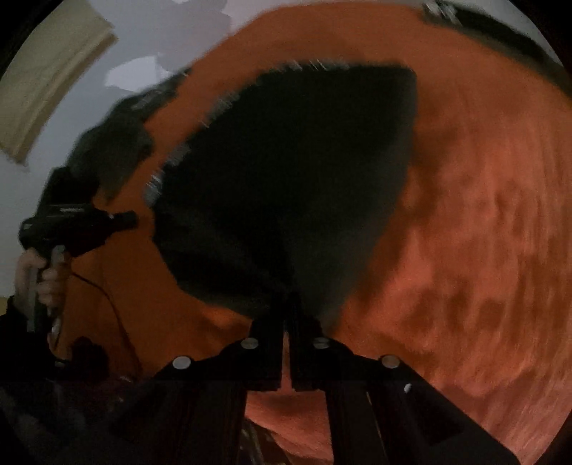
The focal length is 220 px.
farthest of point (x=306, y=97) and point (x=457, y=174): point (x=306, y=97)
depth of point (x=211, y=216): 0.204 meters
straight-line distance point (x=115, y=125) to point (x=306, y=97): 0.612 meters
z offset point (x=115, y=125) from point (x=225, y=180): 0.230 meters
